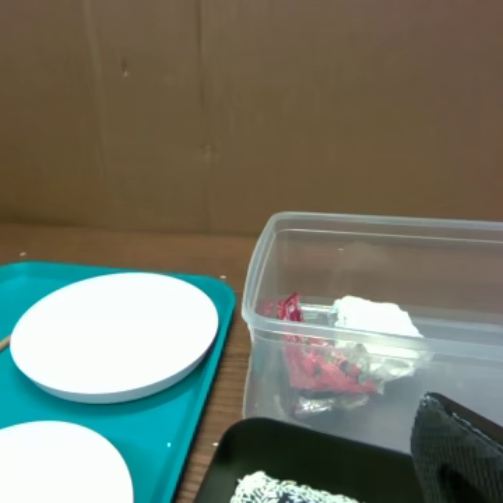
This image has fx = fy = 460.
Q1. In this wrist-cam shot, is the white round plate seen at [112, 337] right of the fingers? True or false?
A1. False

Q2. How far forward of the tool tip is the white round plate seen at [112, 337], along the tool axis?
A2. About 10.8 inches

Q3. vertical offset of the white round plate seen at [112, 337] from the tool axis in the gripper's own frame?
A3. Down 6.9 inches

